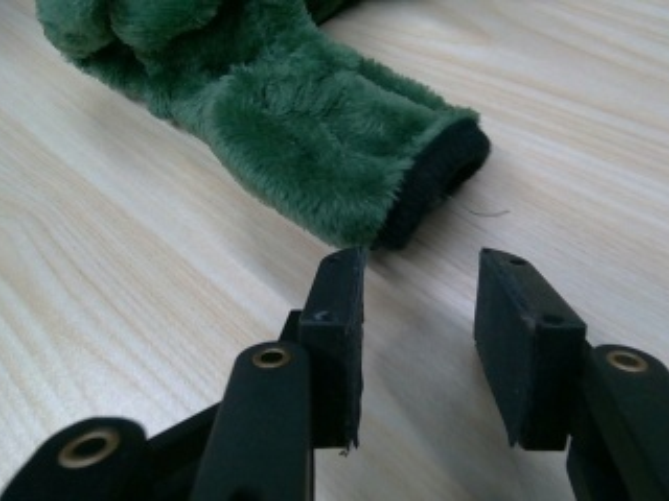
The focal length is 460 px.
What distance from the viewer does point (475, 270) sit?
12.3 centimetres

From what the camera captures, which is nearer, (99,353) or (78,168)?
(99,353)

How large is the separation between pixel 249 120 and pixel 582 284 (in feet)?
0.34

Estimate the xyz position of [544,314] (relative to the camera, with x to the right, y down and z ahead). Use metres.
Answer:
(0.032, 0.010, 0.067)

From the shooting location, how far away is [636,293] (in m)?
0.11

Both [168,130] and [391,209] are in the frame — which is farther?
[168,130]

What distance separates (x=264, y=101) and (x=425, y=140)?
55mm

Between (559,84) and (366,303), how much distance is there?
0.336ft

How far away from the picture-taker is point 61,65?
20.9 cm

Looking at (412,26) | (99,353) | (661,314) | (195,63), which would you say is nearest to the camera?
(661,314)

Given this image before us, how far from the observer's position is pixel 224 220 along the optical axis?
0.15m

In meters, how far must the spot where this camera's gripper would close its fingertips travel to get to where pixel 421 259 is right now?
0.02

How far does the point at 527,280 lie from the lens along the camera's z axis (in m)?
0.08

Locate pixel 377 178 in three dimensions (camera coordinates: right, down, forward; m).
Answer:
(0.012, -0.019, 0.120)

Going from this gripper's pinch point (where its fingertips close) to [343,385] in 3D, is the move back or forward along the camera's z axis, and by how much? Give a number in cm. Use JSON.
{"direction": "back", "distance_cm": 4.0}

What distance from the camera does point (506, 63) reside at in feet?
0.52

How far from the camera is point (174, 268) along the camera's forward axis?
0.14 metres

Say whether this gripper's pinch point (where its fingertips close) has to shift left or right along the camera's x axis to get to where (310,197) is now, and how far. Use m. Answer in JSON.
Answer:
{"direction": "left", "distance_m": 0.025}

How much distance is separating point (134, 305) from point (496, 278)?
10.5 cm

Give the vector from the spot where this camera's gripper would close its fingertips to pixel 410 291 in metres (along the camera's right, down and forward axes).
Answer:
(0.002, 0.005, 0.013)

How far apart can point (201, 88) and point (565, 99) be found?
0.12 m

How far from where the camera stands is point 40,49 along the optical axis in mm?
218

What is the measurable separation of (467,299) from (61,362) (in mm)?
114

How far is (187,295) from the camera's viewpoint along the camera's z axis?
136 millimetres

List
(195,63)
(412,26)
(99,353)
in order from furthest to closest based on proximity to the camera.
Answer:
(412,26) → (195,63) → (99,353)

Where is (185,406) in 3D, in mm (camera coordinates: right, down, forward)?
(-38, 40, 120)

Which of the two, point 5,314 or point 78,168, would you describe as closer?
point 5,314
